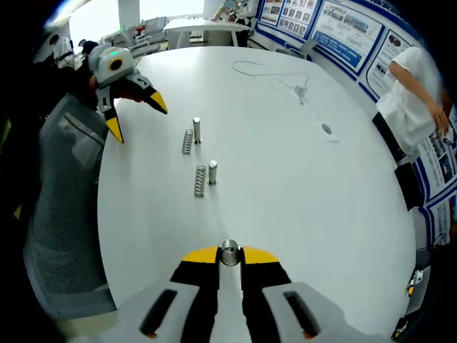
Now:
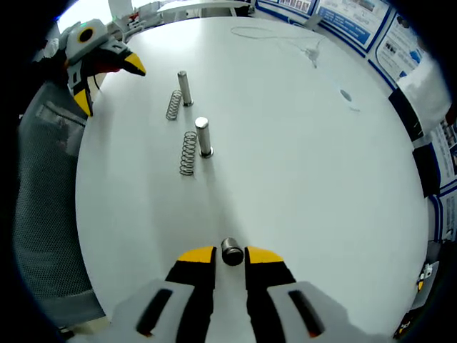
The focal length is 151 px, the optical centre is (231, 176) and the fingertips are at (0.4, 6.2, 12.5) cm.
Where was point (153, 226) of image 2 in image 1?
[171, 234]
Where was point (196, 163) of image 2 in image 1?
[205, 189]
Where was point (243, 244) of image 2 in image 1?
[241, 245]
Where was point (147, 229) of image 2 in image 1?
[166, 237]
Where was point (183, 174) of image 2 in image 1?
[196, 196]
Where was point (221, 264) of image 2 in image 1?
[223, 264]
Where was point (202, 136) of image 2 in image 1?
[211, 173]
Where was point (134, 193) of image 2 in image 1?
[157, 208]
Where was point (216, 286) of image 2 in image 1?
[221, 287]
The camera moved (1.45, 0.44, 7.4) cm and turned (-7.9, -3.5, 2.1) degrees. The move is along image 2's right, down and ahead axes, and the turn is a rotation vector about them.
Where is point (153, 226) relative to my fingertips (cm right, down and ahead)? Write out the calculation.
Match in image 1: (171, 234)
Lens distortion: too large to triangulate
Depth ≈ 14.7 cm
Right of the camera ≈ -8.8 cm
Down from the camera ≈ 5.6 cm
Offset = (right, down, depth) − fingertips = (-8.8, 5.6, 14.7) − (0.4, 6.2, 12.5) = (-9.2, -0.6, 2.2) cm
Between the fingers? no
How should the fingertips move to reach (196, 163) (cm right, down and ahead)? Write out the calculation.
Match in image 1: (205, 189)
Lens distortion: small
Without the rotation = (205, 189) rotated by (7.9, 3.5, -2.1) degrees = (215, 169)
Disparity in x = 215 − 196 = 19 px
Pixels from centre = 215 − 231 = -16 px
Depth = (focal length × move right − pixels from centre × move ahead) ÷ disparity = (151 × 1.45 − (-16) × 7.4) ÷ 19 = (218.95 − (-118.4)) ÷ 19 = 337.35 ÷ 19 = 17.8 cm
Right of the camera = (x − centre x) × depth ÷ focal length = (196 − 231) × 17.8 ÷ 151 = -4.1 cm
Down from the camera = (y − centre y) × depth ÷ focal length = (163 − 176) × 17.8 ÷ 151 = -1.5 cm
Offset = (right, down, depth) − fingertips = (-4.1, -1.5, 17.8) − (0.4, 6.2, 12.5) = (-4.5, -7.7, 5.3) cm
Between the fingers? no
